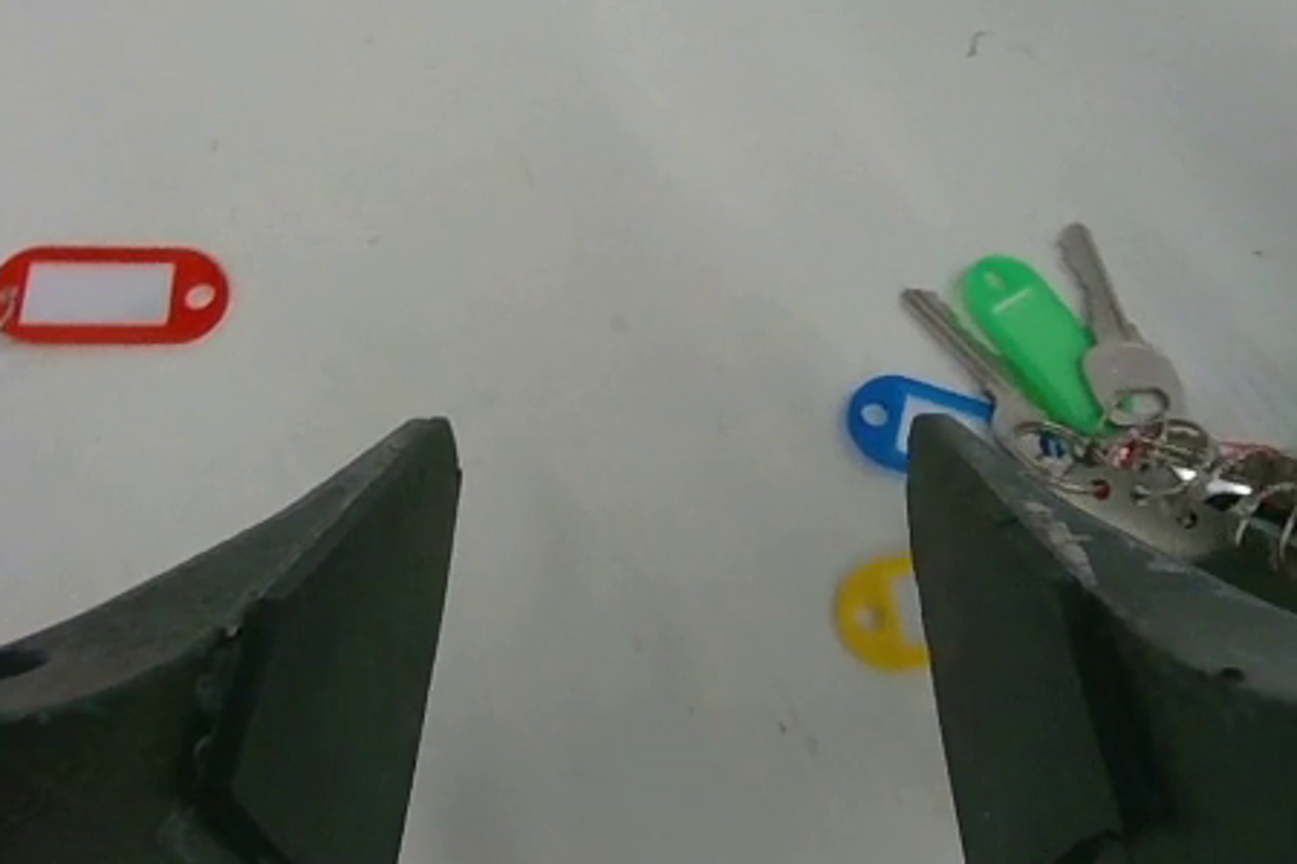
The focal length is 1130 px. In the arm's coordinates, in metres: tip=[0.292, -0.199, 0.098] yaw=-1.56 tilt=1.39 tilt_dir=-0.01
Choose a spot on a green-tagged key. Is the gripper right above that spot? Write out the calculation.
Green-tagged key: at (1009, 299)
Going straight down, the gripper lands at: (652, 599)
Offset right in the picture ≈ 0.081 m
Offset up in the picture ≈ 0.067 m
Picture right, in the arm's axes = (cos(yaw), sin(yaw)) = (cos(-1.56), sin(-1.56)) = (0.011, -1.000)
Picture up, in the arm's axes = (-sin(yaw), cos(yaw)) = (1.000, 0.011)
Move = offset right × picture right + offset up × picture up = 0.081 × (0.011, -1.000) + 0.067 × (1.000, 0.011) = (0.068, -0.080) m
Target = tip + move = (0.292, -0.199) + (0.068, -0.080) = (0.360, -0.279) m
Distance to move = √(0.068² + (-0.080)²) = 0.105 m
Lined up (within 0.02 m)? 0.105 ≥ 0.02, so no
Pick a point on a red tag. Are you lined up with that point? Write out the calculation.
Red tag: at (53, 296)
Going straight down, the gripper lands at: (652, 599)
Offset right in the picture ≈ -0.128 m
Offset up in the picture ≈ 0.062 m
Picture right, in the arm's axes = (cos(yaw), sin(yaw)) = (cos(-1.56), sin(-1.56)) = (0.011, -1.000)
Picture up, in the arm's axes = (-sin(yaw), cos(yaw)) = (1.000, 0.011)
Move = offset right × picture right + offset up × picture up = -0.128 × (0.011, -1.000) + 0.062 × (1.000, 0.011) = (0.061, 0.129) m
Target = tip + move = (0.292, -0.199) + (0.061, 0.129) = (0.353, -0.070) m
Distance to move = √(0.061² + 0.129²) = 0.143 m
Lined up (within 0.02 m)? 0.143 ≥ 0.02, so no
